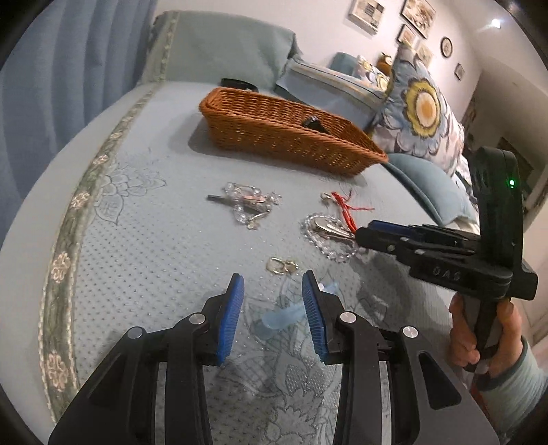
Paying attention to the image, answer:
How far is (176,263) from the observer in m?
0.142

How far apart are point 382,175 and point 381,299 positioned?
1.154ft

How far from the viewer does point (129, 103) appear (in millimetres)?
411

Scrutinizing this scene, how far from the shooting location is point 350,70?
107.8 cm

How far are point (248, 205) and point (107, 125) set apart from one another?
0.372 meters

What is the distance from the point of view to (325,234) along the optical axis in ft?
0.691

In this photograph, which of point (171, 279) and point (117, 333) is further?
point (171, 279)

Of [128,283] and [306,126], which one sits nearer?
[128,283]

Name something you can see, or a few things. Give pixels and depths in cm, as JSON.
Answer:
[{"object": "basket", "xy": [291, 144], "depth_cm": 27.1}, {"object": "pale blue bedspread", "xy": [154, 259], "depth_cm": 13.7}]

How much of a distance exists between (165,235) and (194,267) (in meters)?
0.039

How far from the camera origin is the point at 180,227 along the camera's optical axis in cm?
16.5

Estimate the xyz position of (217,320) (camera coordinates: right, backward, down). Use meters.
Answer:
(-0.023, -0.076, 0.038)

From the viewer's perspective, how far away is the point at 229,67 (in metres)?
0.862

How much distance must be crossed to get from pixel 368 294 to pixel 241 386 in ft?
0.435

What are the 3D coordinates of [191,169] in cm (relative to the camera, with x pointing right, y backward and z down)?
(-9.7, -22.7, -6.7)

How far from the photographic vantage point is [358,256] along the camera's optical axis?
20.1cm

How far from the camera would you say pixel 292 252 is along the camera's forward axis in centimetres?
18.1

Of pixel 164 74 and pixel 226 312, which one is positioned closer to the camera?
pixel 226 312
